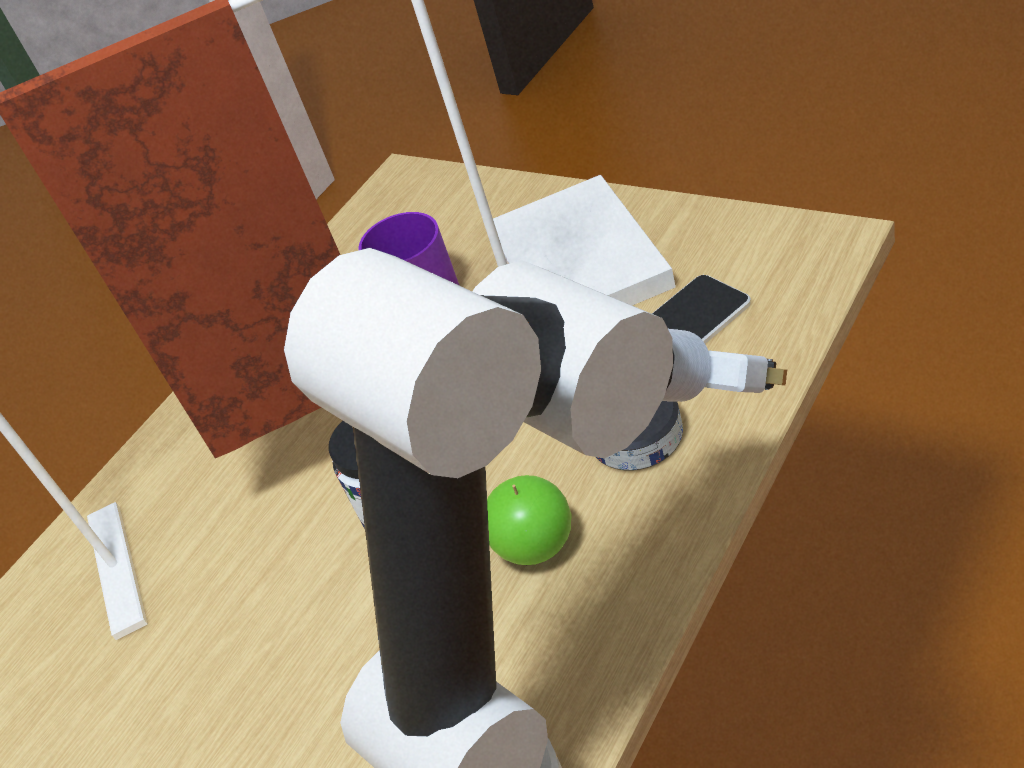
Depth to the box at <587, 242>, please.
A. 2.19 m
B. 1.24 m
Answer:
B
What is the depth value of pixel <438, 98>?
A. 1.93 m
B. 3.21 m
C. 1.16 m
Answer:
B
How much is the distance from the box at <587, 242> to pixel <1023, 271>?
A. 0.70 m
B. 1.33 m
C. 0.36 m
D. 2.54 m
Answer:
B
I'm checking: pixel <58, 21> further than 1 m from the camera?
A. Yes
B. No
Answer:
A
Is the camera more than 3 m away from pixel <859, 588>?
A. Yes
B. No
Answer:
B
